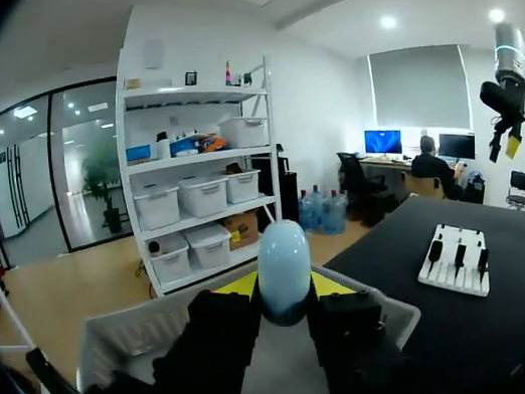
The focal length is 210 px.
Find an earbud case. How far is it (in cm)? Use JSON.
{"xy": [284, 267], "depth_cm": 8.9}
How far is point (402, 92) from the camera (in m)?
2.585
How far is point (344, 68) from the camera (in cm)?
290.3
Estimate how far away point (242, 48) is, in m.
1.845
